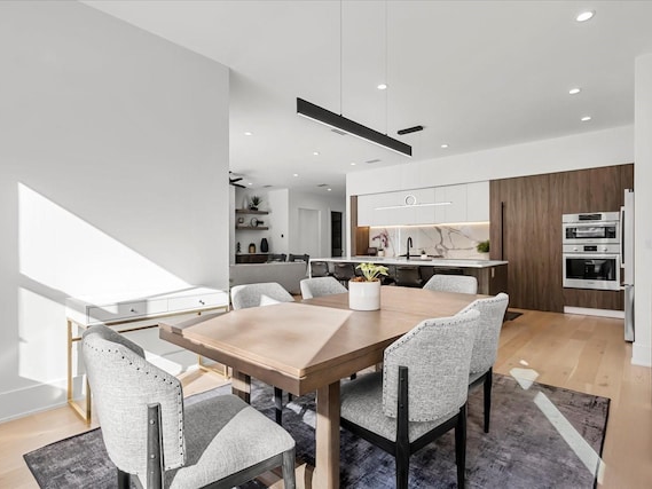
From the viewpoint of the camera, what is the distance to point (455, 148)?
650cm

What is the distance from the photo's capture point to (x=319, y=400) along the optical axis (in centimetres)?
150

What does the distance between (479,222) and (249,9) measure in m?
5.50

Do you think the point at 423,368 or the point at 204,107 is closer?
the point at 423,368

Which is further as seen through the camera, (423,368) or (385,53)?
(385,53)

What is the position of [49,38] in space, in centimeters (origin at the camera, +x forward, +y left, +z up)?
(250, 187, 140)

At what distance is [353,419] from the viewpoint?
151 centimetres

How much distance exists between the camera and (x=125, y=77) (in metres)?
2.84

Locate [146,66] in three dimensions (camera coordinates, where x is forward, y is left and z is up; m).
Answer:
(2.96, 1.44, 1.42)

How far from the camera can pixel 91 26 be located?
8.74ft

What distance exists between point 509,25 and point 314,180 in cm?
685

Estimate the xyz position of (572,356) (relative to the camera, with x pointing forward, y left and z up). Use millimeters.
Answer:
(3675, -2423, -1105)

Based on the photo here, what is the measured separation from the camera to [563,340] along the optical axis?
4.26 m

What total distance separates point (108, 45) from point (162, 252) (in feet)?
5.27

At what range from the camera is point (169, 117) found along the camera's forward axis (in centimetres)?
309

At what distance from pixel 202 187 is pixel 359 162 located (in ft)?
15.3

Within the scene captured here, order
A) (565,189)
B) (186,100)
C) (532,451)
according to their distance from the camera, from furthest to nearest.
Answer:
(565,189) > (186,100) > (532,451)

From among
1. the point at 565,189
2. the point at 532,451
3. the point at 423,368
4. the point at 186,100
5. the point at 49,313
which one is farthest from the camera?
the point at 565,189

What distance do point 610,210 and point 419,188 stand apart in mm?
3146

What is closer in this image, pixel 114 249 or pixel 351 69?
pixel 114 249

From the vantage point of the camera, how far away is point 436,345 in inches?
52.7

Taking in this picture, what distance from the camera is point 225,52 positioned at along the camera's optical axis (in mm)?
3256

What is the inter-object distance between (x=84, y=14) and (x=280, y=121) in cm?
269
